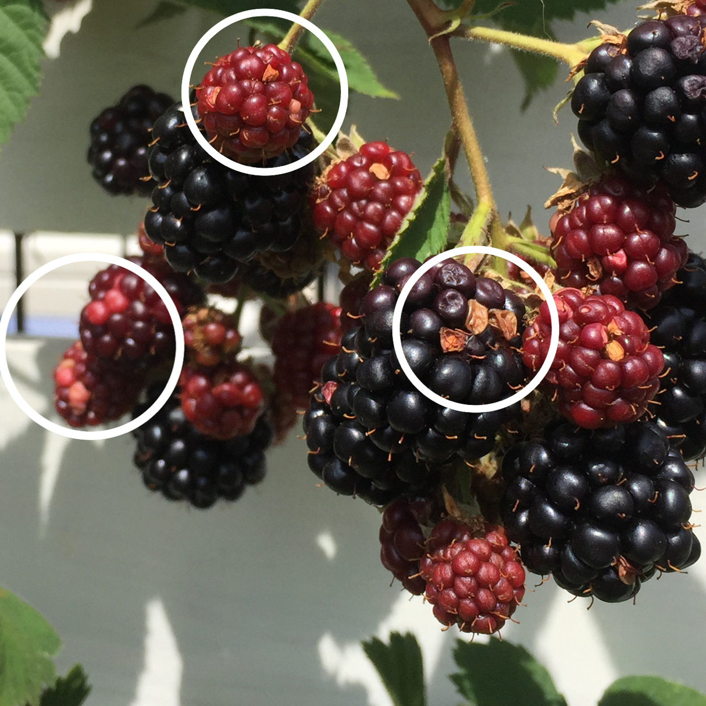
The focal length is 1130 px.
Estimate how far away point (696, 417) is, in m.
0.131
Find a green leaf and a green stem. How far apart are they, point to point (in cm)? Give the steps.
Green leaf: at (424, 222), depth: about 13.1 cm
Green stem: at (461, 120), depth: about 13.7 cm
Gap across the image: about 1.4 cm
Depth gap = 13.7 - 13.1 = 0.6 cm
Total distance = sqrt(gap across the image^2 + depth gap^2) = sqrt(1.4^2 + 0.6^2) = 1.5 cm
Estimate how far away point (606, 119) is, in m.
0.121
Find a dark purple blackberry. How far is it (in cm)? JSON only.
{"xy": [397, 401], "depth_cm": 11.6}
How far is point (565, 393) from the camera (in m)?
0.118
